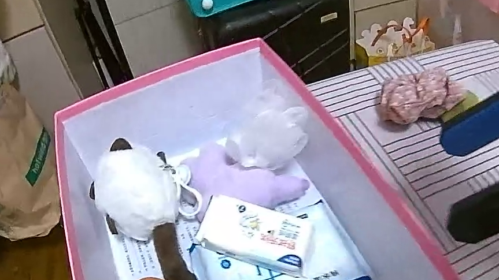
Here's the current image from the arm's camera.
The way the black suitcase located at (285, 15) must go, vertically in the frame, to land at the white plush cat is down.
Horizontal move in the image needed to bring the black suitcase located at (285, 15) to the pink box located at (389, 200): right.
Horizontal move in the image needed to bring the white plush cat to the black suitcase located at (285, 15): right.
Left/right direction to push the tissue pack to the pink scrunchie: right.
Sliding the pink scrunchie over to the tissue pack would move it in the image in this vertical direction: down.
